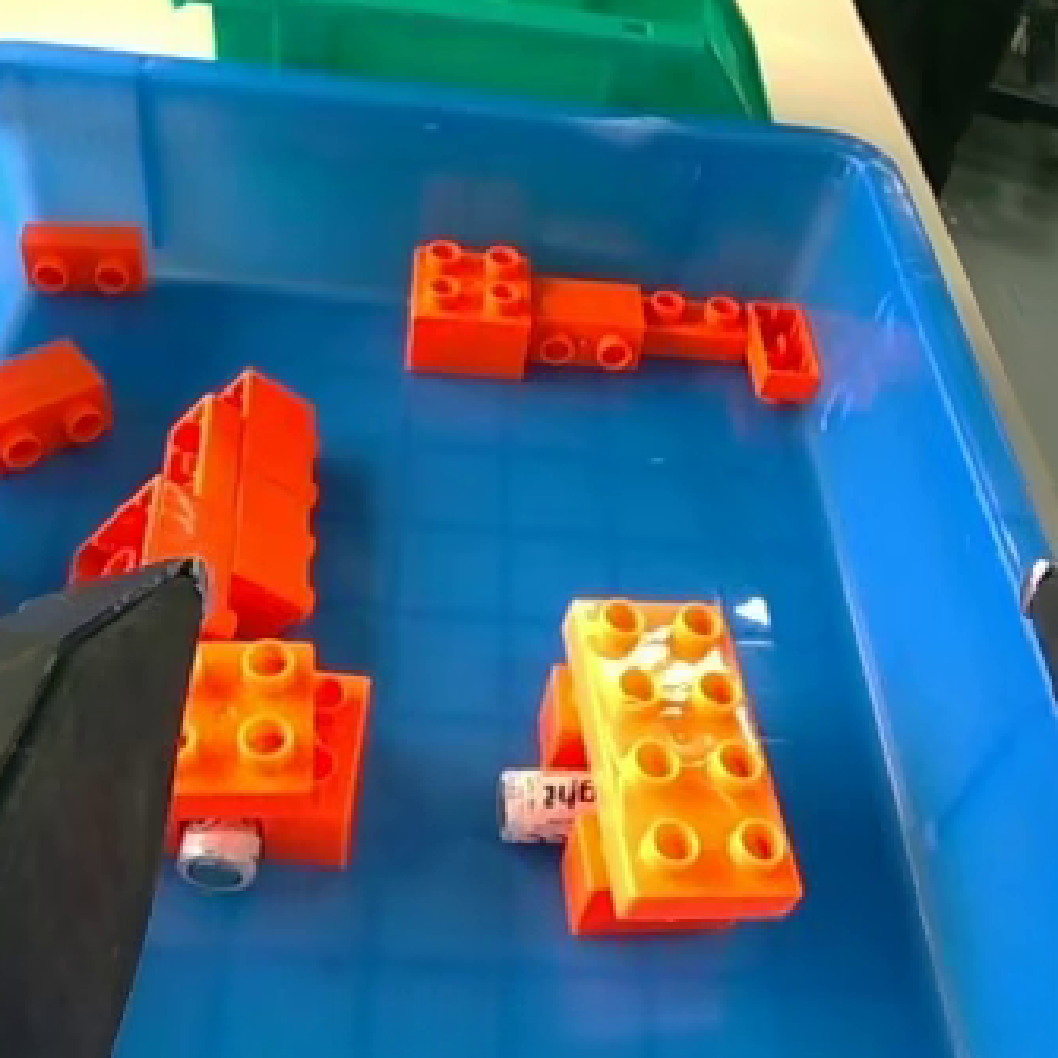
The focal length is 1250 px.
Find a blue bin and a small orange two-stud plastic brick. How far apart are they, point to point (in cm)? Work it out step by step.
Blue bin: at (377, 1043), depth ~ 20.2 cm
Small orange two-stud plastic brick: at (26, 408), depth ~ 26.5 cm
Difference in the image plane ~ 13.7 cm
Depth difference = 26.5 - 20.2 = 6.3 cm
Total distance = sqrt(difference in the image plane**2 + depth difference**2) = sqrt(13.7**2 + 6.3**2) = 15.1 cm
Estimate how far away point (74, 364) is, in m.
0.28
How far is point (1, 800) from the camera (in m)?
0.07
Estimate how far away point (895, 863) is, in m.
0.24
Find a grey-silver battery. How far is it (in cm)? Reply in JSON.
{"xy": [538, 797], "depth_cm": 22.3}
